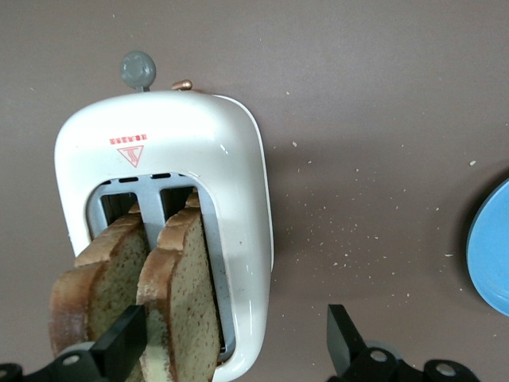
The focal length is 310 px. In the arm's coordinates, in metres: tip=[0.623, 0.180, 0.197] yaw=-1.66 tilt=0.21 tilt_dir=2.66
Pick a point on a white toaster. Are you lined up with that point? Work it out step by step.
White toaster: at (231, 183)
Spot straight below the gripper: (247, 266)
Offset right in the picture ≈ -0.009 m
Offset up in the picture ≈ 0.057 m
Picture right, in the arm's axes = (cos(yaw), sin(yaw)) = (cos(-1.66), sin(-1.66)) = (-0.089, -0.996)
Picture up, in the arm's axes = (-sin(yaw), cos(yaw)) = (0.996, -0.089)
Move = offset right × picture right + offset up × picture up = -0.009 × (-0.089, -0.996) + 0.057 × (0.996, -0.089) = (0.058, 0.004) m
New position = tip + move = (0.623, 0.180) + (0.058, 0.004) = (0.681, 0.184) m
Distance to move = √(0.058² + 0.004²) = 0.058 m
Lined up (within 0.02 m)? 0.058 ≥ 0.02, so no
